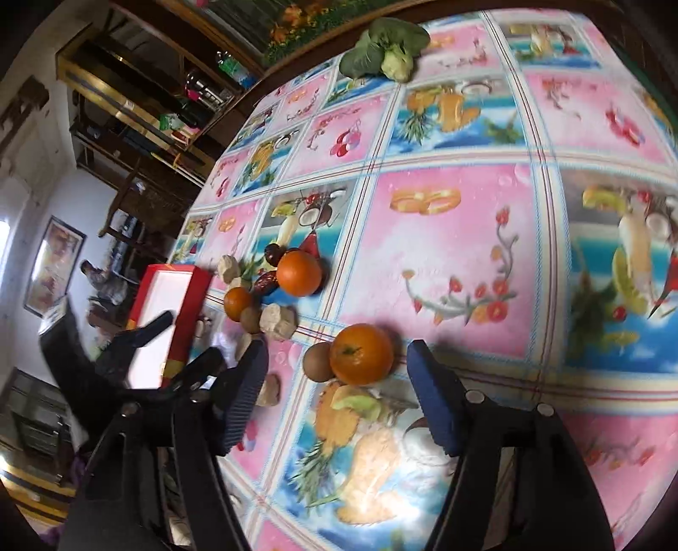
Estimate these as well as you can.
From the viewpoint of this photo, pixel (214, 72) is 105.3cm away.
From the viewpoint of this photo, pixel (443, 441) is 6.7cm away.
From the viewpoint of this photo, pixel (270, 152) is 37.0cm away.
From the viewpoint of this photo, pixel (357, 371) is 12.6cm away.
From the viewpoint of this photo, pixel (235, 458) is 17.8cm away.
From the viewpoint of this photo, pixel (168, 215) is 110.6cm away.
